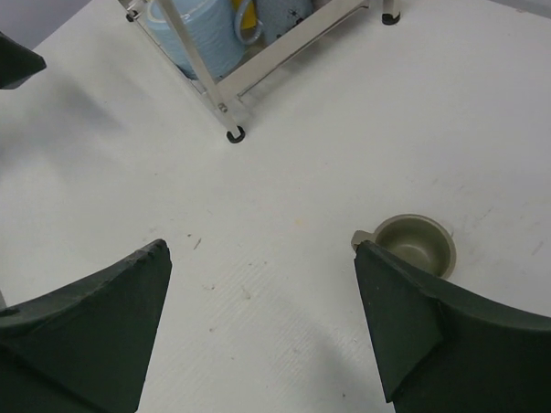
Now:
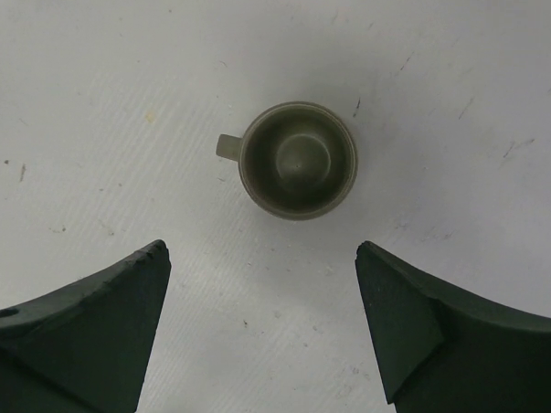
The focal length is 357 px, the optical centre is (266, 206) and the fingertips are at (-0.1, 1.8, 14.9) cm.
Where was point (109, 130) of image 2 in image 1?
[267, 226]
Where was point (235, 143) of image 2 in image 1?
[367, 236]
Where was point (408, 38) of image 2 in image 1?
[489, 198]
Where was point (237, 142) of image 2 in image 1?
[369, 235]
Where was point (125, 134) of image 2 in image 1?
[278, 230]
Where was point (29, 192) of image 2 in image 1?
[197, 257]
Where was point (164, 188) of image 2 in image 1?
[298, 271]
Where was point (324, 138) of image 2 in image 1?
[428, 249]
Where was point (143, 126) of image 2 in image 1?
[292, 227]
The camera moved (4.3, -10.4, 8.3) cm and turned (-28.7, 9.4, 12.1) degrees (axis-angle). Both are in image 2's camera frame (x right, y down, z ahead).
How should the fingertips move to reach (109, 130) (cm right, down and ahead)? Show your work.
Match in image 1: (267, 226)
Lens distortion: small
Corrected for the turn = (267, 226) rotated by (28.7, -9.4, -12.1) degrees = (188, 42)
Disparity in y = 42 - 130 = -88 px
Pixels from centre = 42 - 206 = -164 px
Depth = (focal length * move down - pixels from centre * move ahead) / disparity = (357 * (-10.4) - (-164) * 8.3) / (-88) = (-3712.8 - (-1361.2)) / (-88) = -2351.6 / (-88) = 26.7 cm
Right of the camera: about -11.9 cm
Down from the camera: about -5.7 cm
Offset = (right, down, depth) - fingertips = (-11.9, -5.7, 26.7) - (-0.1, 1.8, 14.9) = (-11.8, -7.5, 11.8) cm
Is that point where the fingertips would close? no
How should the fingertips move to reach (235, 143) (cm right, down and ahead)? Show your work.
Match in image 1: (367, 236)
Lens distortion: small
Corrected for the turn = (367, 236) rotated by (28.7, -9.4, -12.1) degrees = (296, 33)
Disparity in y = 33 - 143 = -110 px
Pixels from centre = 33 - 206 = -173 px
Depth = (focal length * move down - pixels from centre * move ahead) / disparity = (357 * (-10.4) - (-173) * 8.3) / (-110) = (-3712.8 - (-1435.9)) / (-110) = -2276.9 / (-110) = 20.7 cm
Right of the camera = (x - centre x) * depth / focal length = (235 - 266) * 20.7 / 357 = -1.8 cm
Down from the camera = (y - centre y) * depth / focal length = (143 - 206) * 20.7 / 357 = -3.7 cm
Offset = (right, down, depth) - fingertips = (-1.8, -3.7, 20.7) - (-0.1, 1.8, 14.9) = (-1.7, -5.5, 5.8) cm
Is that point where the fingertips would close? no
